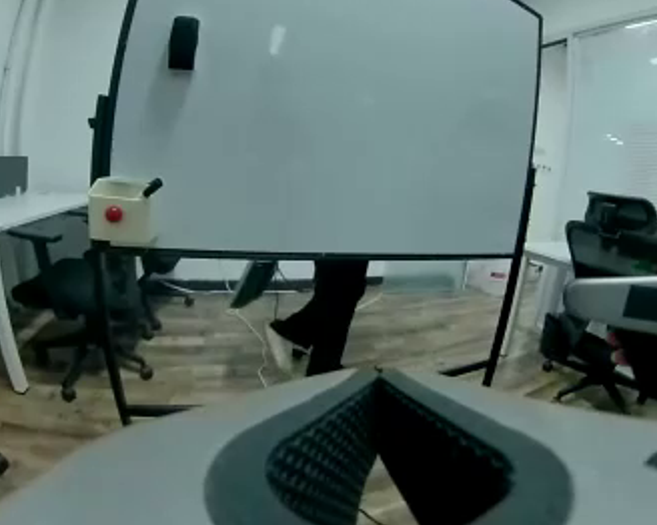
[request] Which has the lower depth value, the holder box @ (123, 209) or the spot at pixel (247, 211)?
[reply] The holder box @ (123, 209)
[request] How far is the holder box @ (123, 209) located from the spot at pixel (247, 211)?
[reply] 25.3 cm
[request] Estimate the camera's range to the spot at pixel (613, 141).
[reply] 149.0 cm
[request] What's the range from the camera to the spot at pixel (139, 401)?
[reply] 128.4 cm
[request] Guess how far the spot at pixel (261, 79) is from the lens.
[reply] 57.9 cm
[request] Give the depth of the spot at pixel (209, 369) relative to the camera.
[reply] 159.6 cm
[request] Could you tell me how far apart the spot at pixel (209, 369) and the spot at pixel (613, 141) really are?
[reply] 303.4 cm
